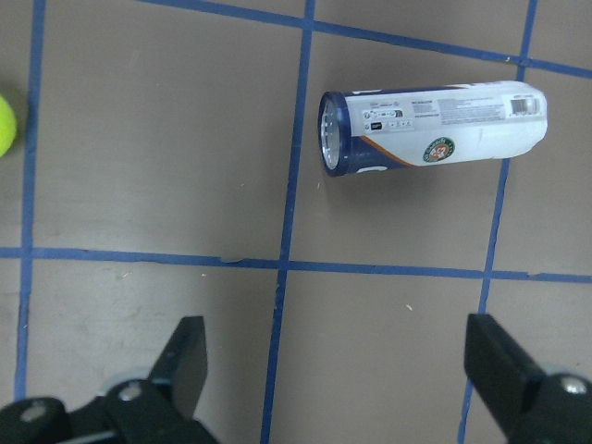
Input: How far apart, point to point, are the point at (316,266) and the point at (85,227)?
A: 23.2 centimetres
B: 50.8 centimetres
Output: A
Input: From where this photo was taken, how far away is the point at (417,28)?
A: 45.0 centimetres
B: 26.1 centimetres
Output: A
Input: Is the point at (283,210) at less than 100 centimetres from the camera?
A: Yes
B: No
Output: A
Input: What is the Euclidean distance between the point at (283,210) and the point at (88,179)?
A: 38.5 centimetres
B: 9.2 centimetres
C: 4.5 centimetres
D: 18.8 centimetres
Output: D
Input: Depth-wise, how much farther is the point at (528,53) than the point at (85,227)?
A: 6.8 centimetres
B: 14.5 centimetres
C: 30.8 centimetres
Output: A
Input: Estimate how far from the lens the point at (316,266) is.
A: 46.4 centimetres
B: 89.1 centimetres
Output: A
